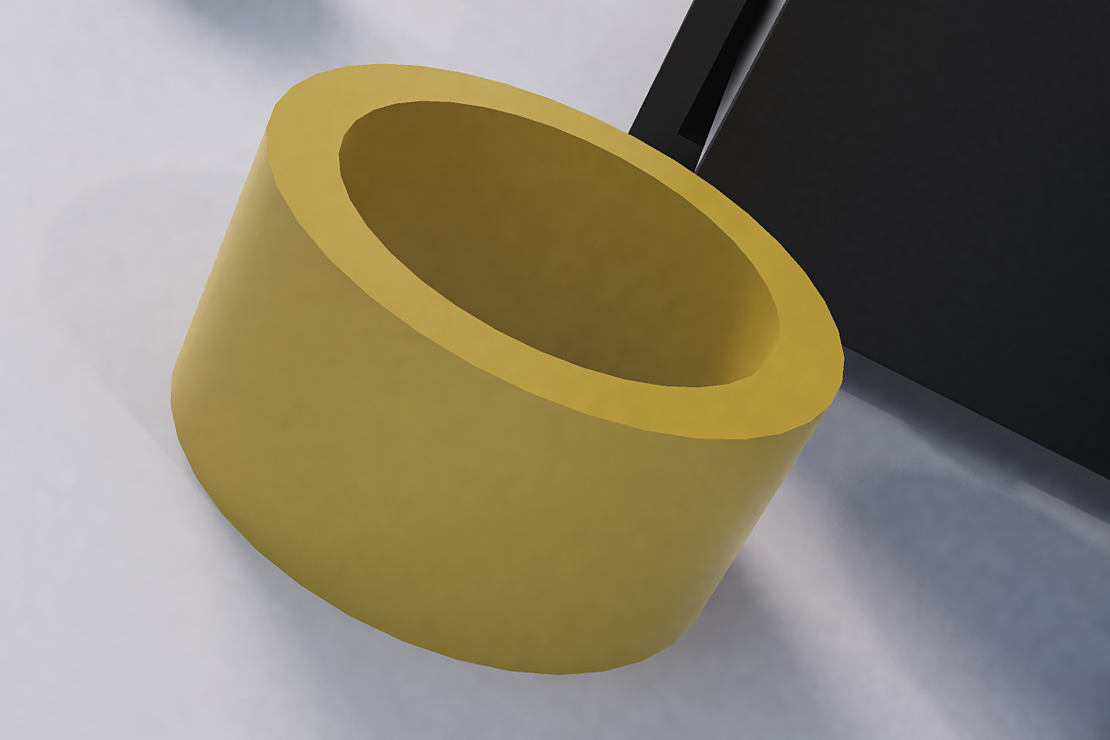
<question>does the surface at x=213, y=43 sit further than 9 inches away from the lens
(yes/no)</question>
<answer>yes</answer>
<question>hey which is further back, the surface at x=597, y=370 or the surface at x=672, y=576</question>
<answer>the surface at x=597, y=370</answer>
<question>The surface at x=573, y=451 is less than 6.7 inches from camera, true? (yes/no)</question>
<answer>no</answer>
